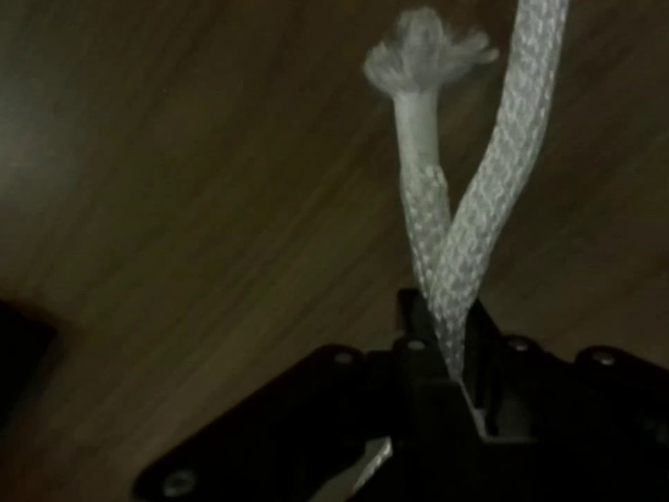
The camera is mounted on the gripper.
**Question:** Pick the farther one: the point at (425, 44) or the point at (487, 286). Reply in plain English.
**Answer:** In this photo, of the point at (425, 44) and the point at (487, 286), the more distant one is the point at (487, 286).

**Question:** For this image, determine the depth of the point at (2, 84). A rough figure will do. Reply in plain English.
**Answer:** The camera sees the point at (2, 84) at a depth of 20 centimetres.

**Question:** Checking: how far is the point at (404, 63) from my camera right now? A rough figure will do. Reply in plain English.
**Answer:** The range from the camera to the point at (404, 63) is 18 centimetres.

**Question:** Please determine how far apart the point at (425, 44) and the point at (404, 63) are. A rough figure will do. Reply in plain English.
**Answer:** The actual distance between the point at (425, 44) and the point at (404, 63) is close to 1 centimetre.

**Question:** The point at (419, 32) — depth? A rough figure will do. Reply in plain English.
**Answer:** The depth of the point at (419, 32) is 18 centimetres.

